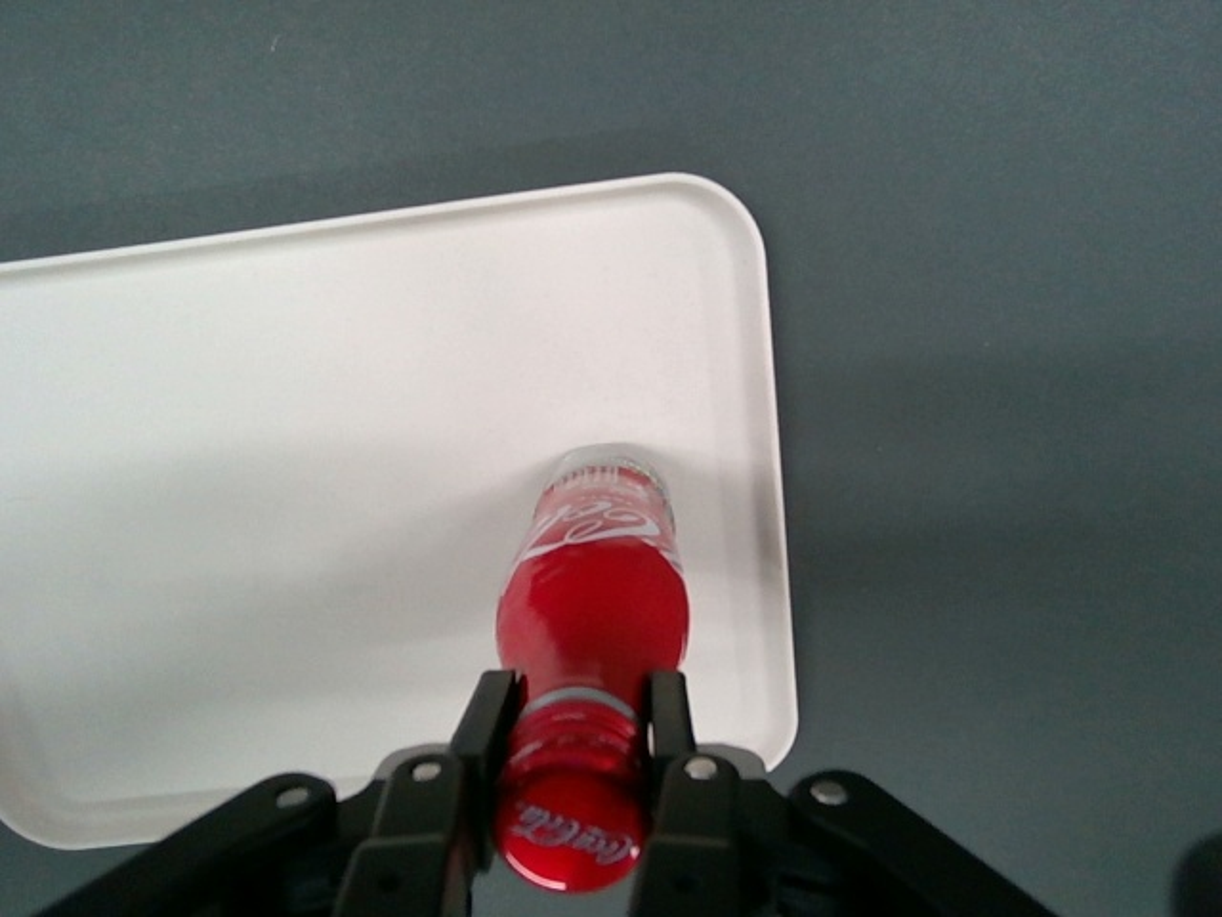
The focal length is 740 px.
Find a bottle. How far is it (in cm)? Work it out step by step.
Location: (592, 612)
Endpoints: (506, 667), (661, 669)
Apparent span = √((661 - 506)² + (669 - 667)²) = 155 px
True span ≈ 3.3 cm
Distance = focal length · true span / apparent span = 740 · 3.3 / 155 = 15.8 cm
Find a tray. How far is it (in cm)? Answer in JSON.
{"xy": [281, 440], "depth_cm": 29.8}
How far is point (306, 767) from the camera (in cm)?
33.9
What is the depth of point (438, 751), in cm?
11.6
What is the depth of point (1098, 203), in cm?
27.9
